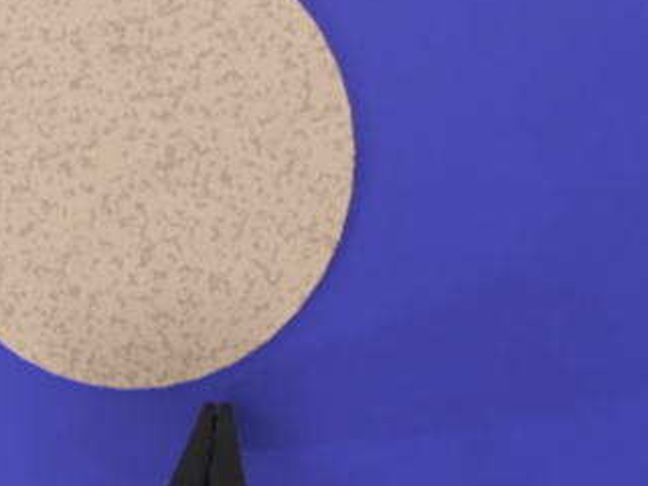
The photo places the spot at pixel (628, 233) at a depth of 11.2 cm.
The distance from the coaster at (134, 156) to the spot at pixel (495, 35) is 7.6 cm.
The spot at pixel (406, 57) appears at a camera distance of 10.2 cm.
The estimated depth of the coaster at (134, 156) from the camera is 9.8 cm.
The distance from the camera to the spot at pixel (132, 197) is 9.9 cm.
From the spot at pixel (219, 63) to the spot at pixel (628, 233) it is 9.6 cm.
The direct distance between the spot at pixel (406, 57) and the spot at pixel (292, 146) works out to 2.9 cm.
